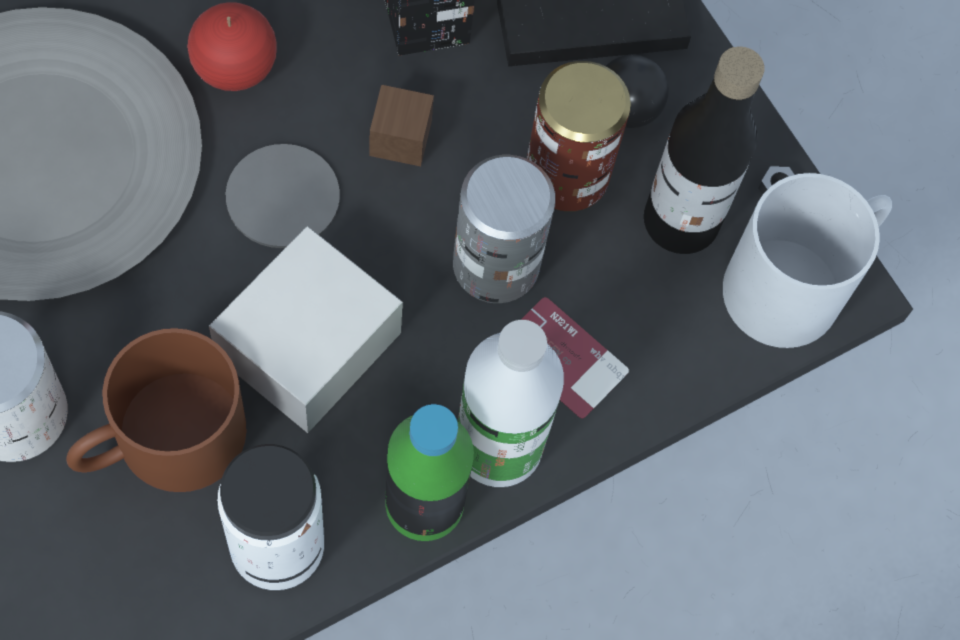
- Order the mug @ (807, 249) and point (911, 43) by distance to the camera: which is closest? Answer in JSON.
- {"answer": "mug @ (807, 249)"}
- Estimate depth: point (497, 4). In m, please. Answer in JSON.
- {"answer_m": 1.43}
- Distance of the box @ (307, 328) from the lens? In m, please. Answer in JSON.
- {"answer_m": 1.25}
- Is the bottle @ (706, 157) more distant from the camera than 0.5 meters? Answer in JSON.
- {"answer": true}
